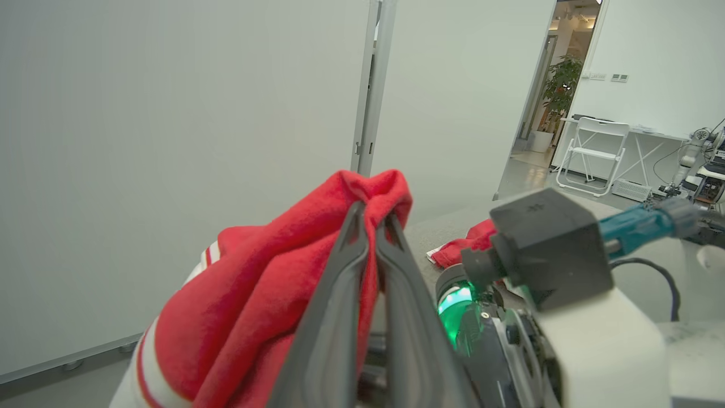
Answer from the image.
**Question:** Looking at this photo, what's the depth of the spot at <188, 175>?
**Answer:** roughly 22.5 inches

**Question:** Distance of the spot at <391, 26> from the lens?
**Answer:** roughly 28.2 inches

**Question:** camera to the spot at <636, 156> distance pls
**Answer:** roughly 112.5 inches

**Question:** Please tell me the depth of the spot at <610, 162> as seen from the camera.
**Answer:** roughly 119.3 inches

**Question:** Q: distance between the spot at <63, 229> and the spot at <636, 156>?
**Answer:** roughly 166.4 inches

